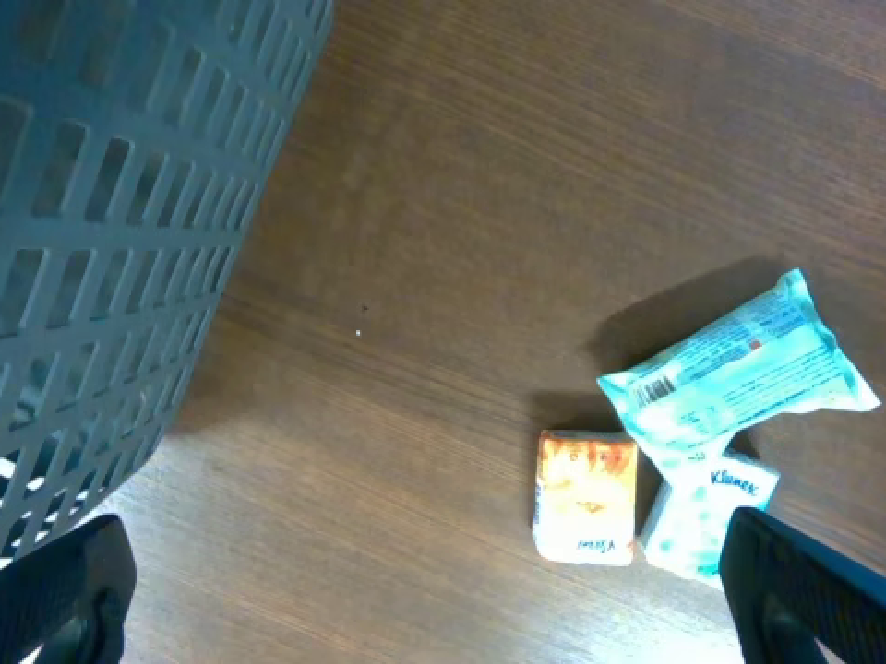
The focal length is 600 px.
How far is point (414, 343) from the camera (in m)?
0.37
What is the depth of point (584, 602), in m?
0.38
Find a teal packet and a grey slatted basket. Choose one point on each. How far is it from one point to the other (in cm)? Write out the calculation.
Teal packet: at (759, 367), depth: about 31.6 cm
Grey slatted basket: at (67, 126), depth: about 15.7 cm
Offset in the image plane: about 27.9 cm
Depth offset = 31.6 - 15.7 = 15.9 cm
Straight-line distance = sqrt(offset in the image plane^2 + depth offset^2) = sqrt(27.9^2 + 15.9^2) = 32.1 cm
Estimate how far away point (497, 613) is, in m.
0.38
